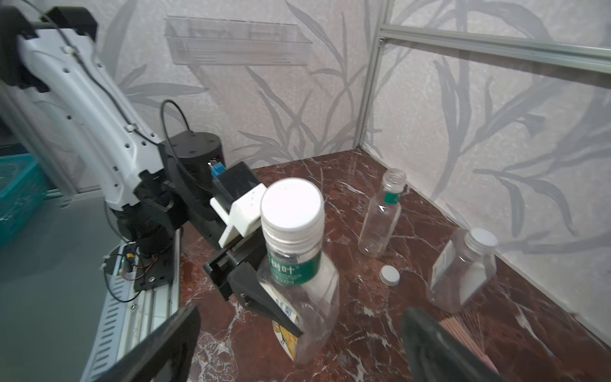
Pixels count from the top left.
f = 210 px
planar TCP move to the white cap at pixel [291, 202] ... left by 0.5 cm / up by 2.4 cm
forward TCP travel left to the white cap at pixel [291, 202] ... 5.3 cm
